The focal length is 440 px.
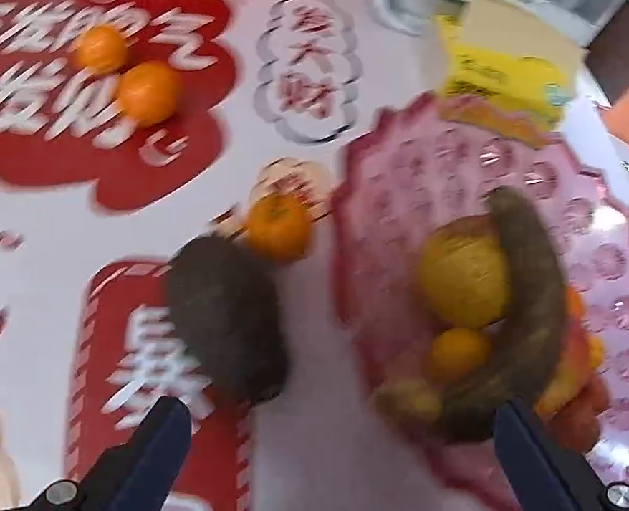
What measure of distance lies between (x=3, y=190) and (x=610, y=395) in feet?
1.406

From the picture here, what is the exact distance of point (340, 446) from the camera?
8.68 inches

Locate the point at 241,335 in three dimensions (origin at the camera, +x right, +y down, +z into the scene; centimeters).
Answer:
(-3.2, 3.5, 18.9)

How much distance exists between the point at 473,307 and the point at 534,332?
0.152 feet

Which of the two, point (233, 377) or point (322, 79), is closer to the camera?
point (233, 377)

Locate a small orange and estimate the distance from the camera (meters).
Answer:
(279, 228), 0.235 meters

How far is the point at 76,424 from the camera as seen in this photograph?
0.187m

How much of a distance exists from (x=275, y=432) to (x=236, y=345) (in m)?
0.060

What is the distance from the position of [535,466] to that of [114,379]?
0.197 metres

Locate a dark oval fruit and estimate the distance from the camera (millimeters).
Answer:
(229, 325), 188 millimeters

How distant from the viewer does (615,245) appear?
291 millimetres

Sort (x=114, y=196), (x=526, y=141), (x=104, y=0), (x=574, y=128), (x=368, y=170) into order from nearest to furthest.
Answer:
(x=368, y=170)
(x=114, y=196)
(x=526, y=141)
(x=104, y=0)
(x=574, y=128)

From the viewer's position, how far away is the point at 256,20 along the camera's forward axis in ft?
1.218

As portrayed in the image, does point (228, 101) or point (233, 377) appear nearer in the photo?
point (233, 377)

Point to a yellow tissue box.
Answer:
(512, 67)

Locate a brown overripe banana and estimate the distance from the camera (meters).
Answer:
[526, 317], 0.190 meters

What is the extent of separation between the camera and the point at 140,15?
339 mm

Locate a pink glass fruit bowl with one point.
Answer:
(627, 303)

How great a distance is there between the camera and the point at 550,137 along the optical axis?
11.78 inches

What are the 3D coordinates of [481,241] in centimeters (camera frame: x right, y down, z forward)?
(9.1, -0.8, 22.9)

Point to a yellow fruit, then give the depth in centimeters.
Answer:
(466, 274), 22.4 centimeters

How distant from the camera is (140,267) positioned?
9.31 inches

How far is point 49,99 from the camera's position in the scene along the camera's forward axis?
27.2 centimetres
